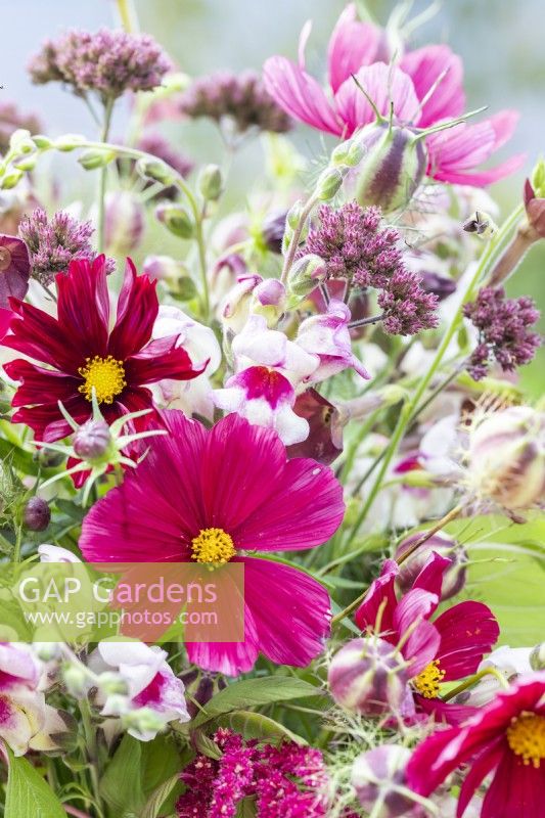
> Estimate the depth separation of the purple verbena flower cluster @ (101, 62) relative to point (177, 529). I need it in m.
0.085 m
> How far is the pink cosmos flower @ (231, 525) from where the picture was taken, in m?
0.431 m
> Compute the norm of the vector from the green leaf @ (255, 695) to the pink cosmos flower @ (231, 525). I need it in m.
0.046 m
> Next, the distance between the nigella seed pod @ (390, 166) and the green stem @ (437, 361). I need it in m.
0.068 m
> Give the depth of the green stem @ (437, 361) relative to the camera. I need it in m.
0.484 m
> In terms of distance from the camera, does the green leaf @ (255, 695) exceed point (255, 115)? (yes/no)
No
